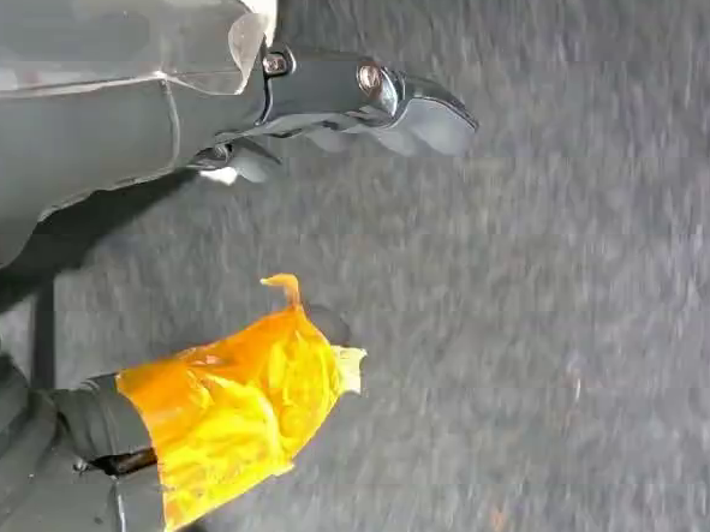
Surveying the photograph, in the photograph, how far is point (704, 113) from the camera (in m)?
0.546

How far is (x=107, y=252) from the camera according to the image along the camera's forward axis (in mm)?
882

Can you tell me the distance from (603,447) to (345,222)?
1.421 feet

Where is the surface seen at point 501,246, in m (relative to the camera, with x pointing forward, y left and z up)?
(0.642, -0.182, 0.024)

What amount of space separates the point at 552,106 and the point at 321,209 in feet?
1.054

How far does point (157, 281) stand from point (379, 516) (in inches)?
20.14

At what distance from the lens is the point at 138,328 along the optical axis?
2.898 ft

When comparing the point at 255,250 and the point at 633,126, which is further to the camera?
the point at 255,250

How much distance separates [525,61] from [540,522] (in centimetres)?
57.6

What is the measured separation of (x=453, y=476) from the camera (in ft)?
2.301

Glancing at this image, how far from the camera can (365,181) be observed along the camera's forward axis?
69.7 cm

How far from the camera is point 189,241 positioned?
81.8 centimetres

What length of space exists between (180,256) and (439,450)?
0.496 meters

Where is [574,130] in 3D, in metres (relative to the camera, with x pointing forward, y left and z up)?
(0.594, -0.252, 0.156)

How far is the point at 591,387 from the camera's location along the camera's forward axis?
0.622m

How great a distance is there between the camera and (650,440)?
1.972ft

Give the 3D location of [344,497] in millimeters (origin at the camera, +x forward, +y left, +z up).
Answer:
(773, 17, -352)

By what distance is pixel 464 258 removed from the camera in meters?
0.662

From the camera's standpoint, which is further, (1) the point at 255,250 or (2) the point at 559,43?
(1) the point at 255,250

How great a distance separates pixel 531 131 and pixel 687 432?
1.286ft

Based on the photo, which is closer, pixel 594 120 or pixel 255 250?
pixel 594 120
